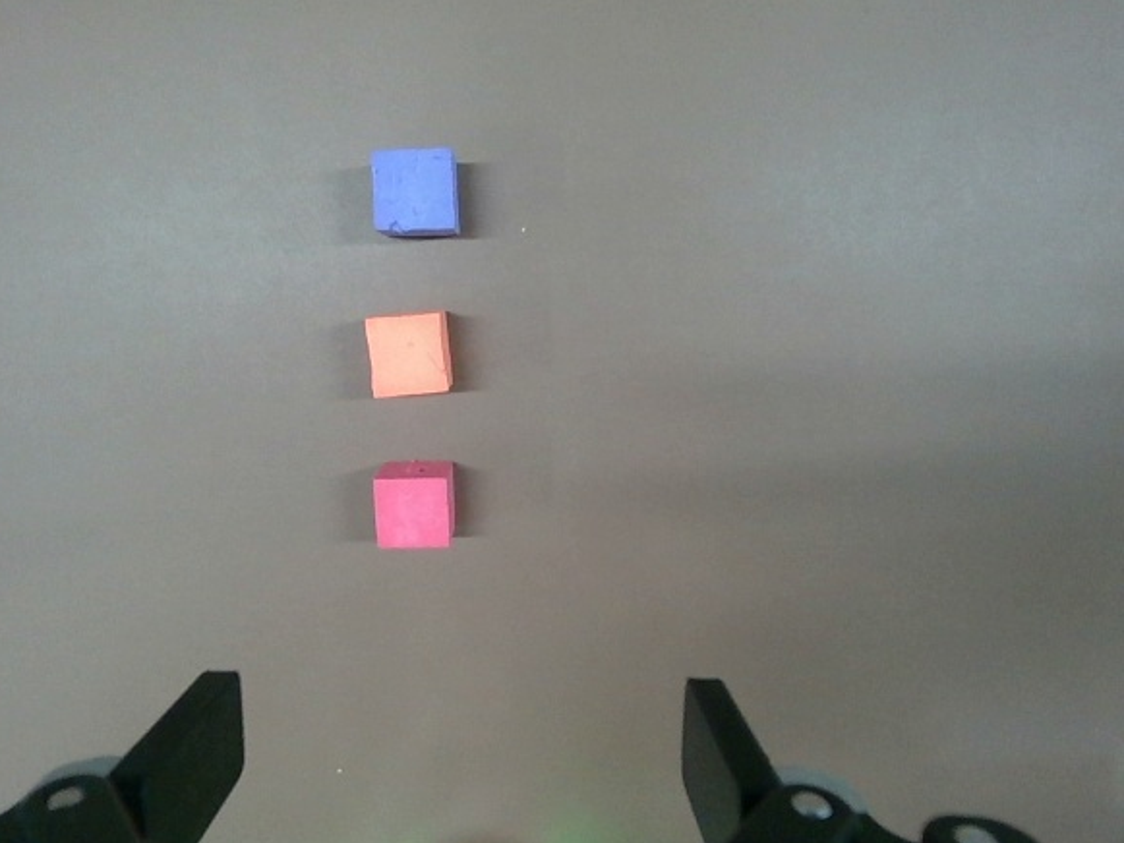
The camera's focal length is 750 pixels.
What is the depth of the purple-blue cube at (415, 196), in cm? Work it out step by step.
Real size ≈ 6.5 cm
Edges: (414, 147), (417, 236)
Apparent size = √((417 - 414)² + (236 - 147)²) = 89 px
Depth = focal length × real size / apparent size = 750 × 6.5 / 89 = 54.8 cm
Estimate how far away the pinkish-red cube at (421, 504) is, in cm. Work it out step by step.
Real size ≈ 6.6 cm
Edges: (374, 504), (455, 504)
Apparent size = 455 - 374 = 81 px
Depth = focal length × real size / apparent size = 750 × 6.6 / 81 = 61.1 cm
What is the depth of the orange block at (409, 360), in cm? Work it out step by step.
Real size ≈ 6.4 cm
Edges: (405, 313), (413, 396)
Apparent size = √((413 - 405)² + (396 - 313)²) = 83 px
Depth = focal length × real size / apparent size = 750 × 6.4 / 83 = 57.8 cm
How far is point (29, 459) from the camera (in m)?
0.66
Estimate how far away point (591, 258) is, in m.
0.63
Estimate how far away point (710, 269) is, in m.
0.63
